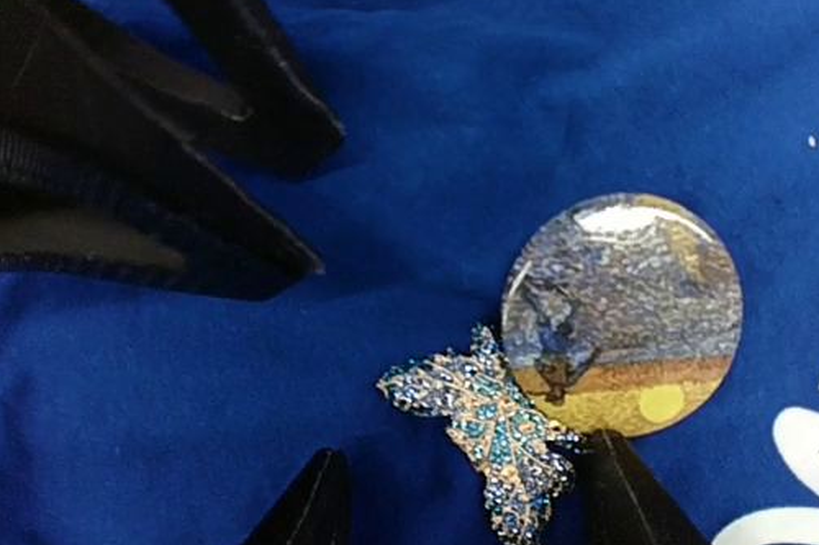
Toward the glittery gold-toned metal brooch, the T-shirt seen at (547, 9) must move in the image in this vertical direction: down.
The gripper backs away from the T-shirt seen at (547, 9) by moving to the left.
